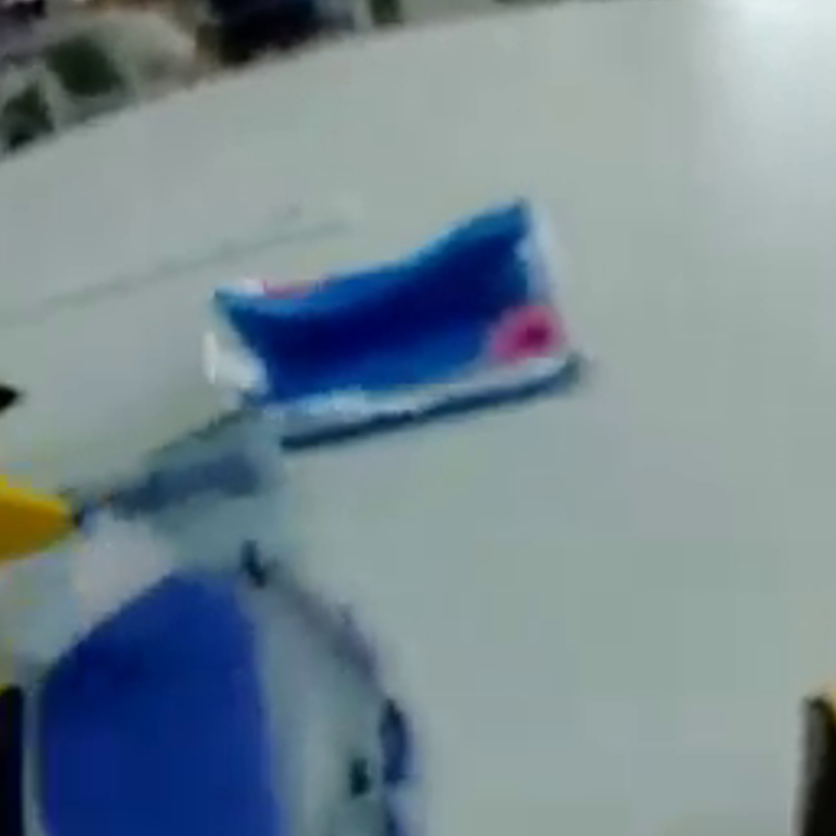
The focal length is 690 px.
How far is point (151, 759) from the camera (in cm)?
15.3
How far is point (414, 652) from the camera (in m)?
0.178
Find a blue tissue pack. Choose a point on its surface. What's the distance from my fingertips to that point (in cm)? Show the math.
Where the fingertips would meet: at (457, 678), depth ≈ 12.8 cm
Blue tissue pack: at (453, 326), depth ≈ 26.8 cm
Ahead = object depth - fingertip depth = 26.8 - 12.8 = 14.0 cm
Right of the fingertips ≈ 1.0 cm
Down from the fingertips ≈ -8.2 cm
Straight-line distance = √(ahead² + right² + down²) = √(14.0² + 1.0² + (-8.2)²) = 16.3 cm
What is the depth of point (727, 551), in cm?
17.7
